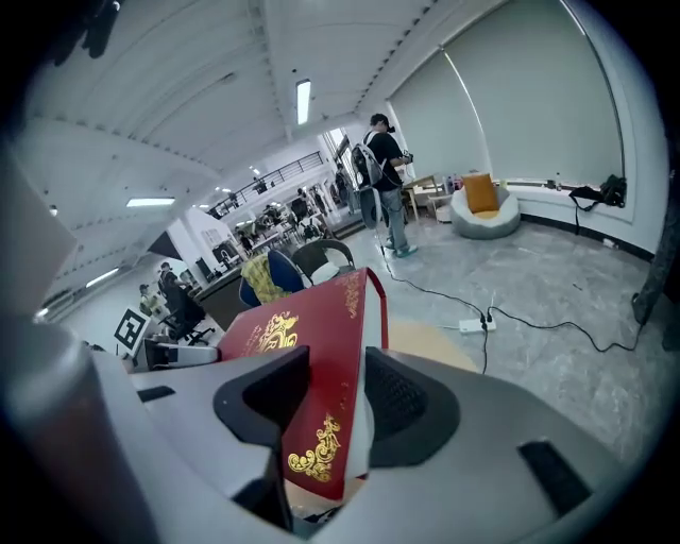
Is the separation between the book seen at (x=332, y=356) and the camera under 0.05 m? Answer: No
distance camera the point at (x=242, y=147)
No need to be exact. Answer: 2.6 m
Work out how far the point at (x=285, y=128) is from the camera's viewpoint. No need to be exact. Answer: 2.6 m
